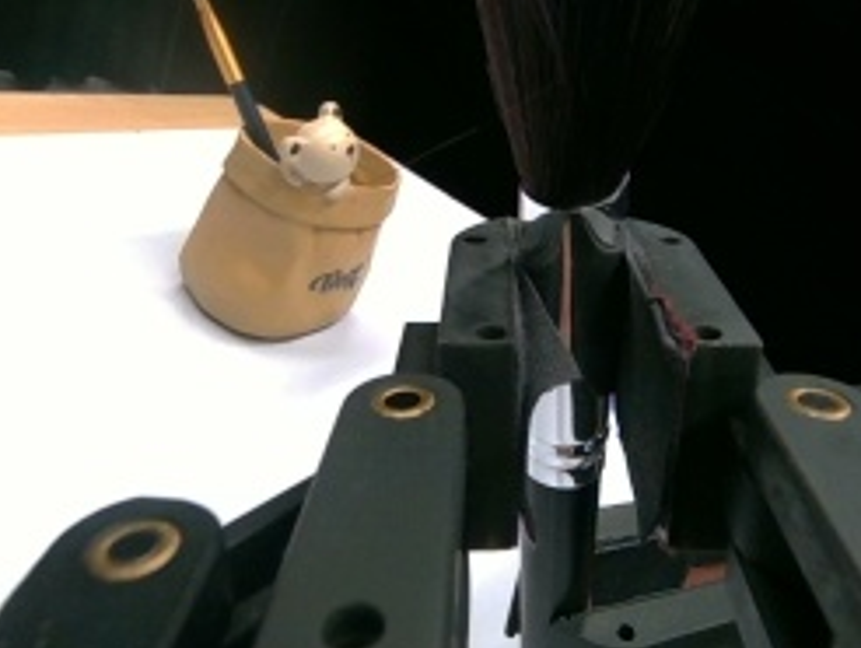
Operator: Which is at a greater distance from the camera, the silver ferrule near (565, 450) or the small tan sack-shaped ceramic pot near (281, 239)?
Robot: The farther one is the small tan sack-shaped ceramic pot.
